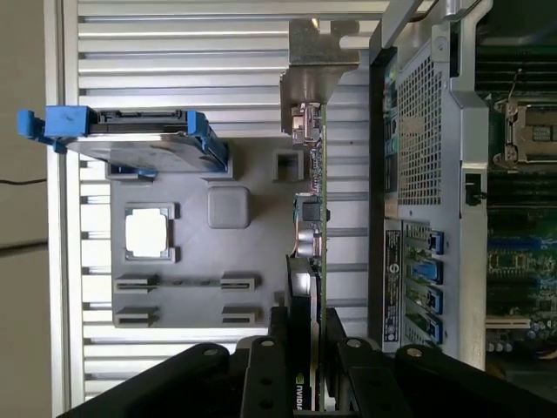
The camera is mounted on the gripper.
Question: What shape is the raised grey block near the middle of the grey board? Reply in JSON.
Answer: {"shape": "rounded square"}

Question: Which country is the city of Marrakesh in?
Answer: Marrakesh is in Morocco.

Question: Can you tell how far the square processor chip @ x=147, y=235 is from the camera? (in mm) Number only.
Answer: 359

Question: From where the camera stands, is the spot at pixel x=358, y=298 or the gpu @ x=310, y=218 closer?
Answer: gpu @ x=310, y=218

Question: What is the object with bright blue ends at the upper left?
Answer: A hard drive in a caddy

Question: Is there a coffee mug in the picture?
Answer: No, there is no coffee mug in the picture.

